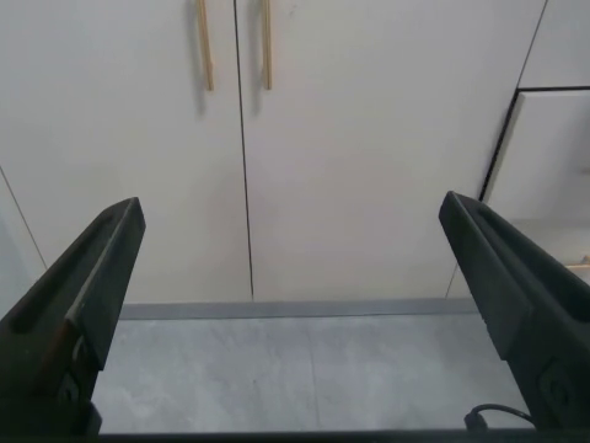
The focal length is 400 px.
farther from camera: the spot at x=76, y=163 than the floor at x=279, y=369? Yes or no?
No.
